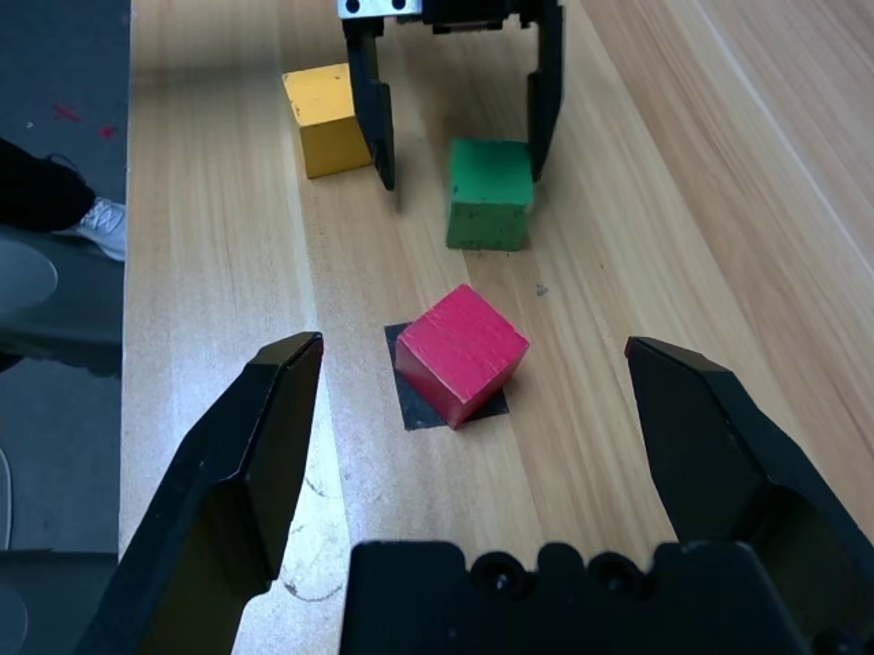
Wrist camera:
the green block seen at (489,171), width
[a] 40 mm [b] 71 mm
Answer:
[a]
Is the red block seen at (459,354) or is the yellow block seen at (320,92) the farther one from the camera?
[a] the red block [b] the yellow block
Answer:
[b]
